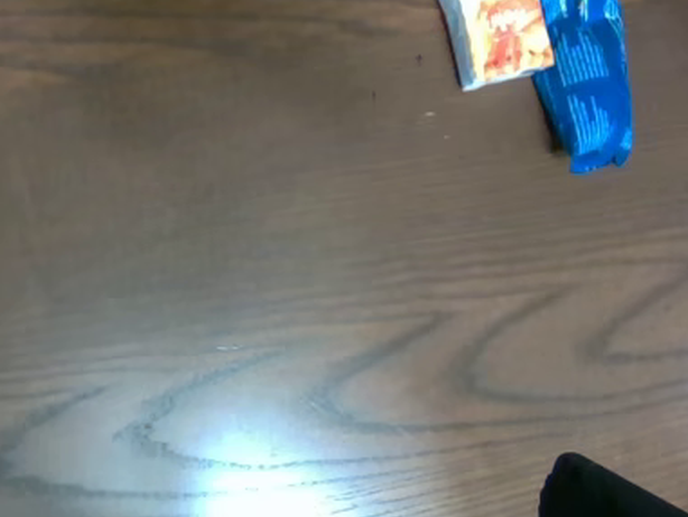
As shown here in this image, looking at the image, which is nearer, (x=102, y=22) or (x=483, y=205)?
(x=102, y=22)

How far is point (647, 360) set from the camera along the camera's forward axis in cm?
42.7

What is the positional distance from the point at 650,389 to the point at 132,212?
364 millimetres

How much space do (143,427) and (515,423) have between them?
241mm

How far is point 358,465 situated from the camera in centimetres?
37.2

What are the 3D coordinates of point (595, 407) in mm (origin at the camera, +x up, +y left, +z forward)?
(-101, -166, 417)

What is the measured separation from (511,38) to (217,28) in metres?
0.17

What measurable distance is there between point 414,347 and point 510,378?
0.07m

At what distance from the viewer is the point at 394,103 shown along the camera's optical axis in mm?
379

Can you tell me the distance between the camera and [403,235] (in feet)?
1.25

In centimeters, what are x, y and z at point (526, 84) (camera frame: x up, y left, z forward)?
(11.2, -11.6, 40.3)

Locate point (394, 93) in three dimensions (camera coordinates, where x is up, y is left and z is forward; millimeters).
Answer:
(103, -30, 379)

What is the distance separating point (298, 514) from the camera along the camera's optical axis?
0.36 metres

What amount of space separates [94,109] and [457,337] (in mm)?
265

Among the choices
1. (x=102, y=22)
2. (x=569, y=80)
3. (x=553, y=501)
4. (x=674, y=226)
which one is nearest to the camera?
(x=553, y=501)

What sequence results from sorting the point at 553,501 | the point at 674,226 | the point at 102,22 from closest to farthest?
1. the point at 553,501
2. the point at 102,22
3. the point at 674,226

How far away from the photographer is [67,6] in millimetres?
325

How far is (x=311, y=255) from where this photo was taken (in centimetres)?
36.4

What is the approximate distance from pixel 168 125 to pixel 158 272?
8.7 centimetres

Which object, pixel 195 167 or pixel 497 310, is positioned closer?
pixel 195 167

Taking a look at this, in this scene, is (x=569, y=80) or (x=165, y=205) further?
(x=569, y=80)

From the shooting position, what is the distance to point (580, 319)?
0.41 m

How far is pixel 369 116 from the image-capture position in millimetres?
374
